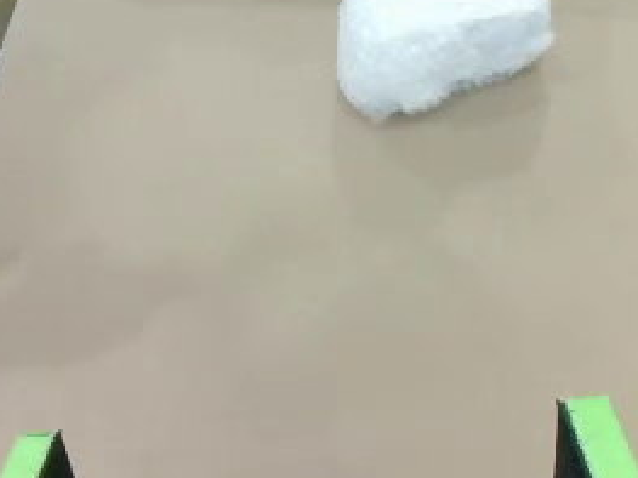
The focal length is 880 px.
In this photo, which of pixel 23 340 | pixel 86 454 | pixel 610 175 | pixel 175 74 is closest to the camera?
pixel 86 454

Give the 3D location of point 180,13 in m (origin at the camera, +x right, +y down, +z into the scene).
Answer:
(-0.110, -0.179, 0.681)

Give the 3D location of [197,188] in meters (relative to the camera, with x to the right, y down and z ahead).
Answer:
(-0.083, -0.035, 0.602)

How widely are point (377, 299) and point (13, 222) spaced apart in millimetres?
258

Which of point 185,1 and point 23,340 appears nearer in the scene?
point 23,340

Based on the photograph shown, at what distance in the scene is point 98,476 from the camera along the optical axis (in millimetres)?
508

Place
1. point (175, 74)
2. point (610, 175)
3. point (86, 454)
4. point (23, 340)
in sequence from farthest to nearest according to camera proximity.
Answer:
point (175, 74) > point (610, 175) > point (23, 340) > point (86, 454)

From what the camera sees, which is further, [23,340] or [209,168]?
[209,168]

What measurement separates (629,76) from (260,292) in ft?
1.065

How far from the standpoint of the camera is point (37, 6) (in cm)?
69.1

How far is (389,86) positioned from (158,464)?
0.935ft

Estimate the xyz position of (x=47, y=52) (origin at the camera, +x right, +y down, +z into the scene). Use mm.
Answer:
(-216, -147, 667)

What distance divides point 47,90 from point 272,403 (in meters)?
0.303

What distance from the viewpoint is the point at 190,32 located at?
66.9cm

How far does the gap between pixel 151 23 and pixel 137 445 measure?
337 millimetres

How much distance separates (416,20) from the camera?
22.32 inches

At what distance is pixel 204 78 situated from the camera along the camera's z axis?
2.126 feet

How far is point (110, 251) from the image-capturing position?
580 mm

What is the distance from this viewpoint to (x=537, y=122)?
0.619 metres

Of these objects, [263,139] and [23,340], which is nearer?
[23,340]

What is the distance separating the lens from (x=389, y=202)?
0.593m

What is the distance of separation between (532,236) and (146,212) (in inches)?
10.26

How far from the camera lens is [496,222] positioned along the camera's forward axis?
582 millimetres
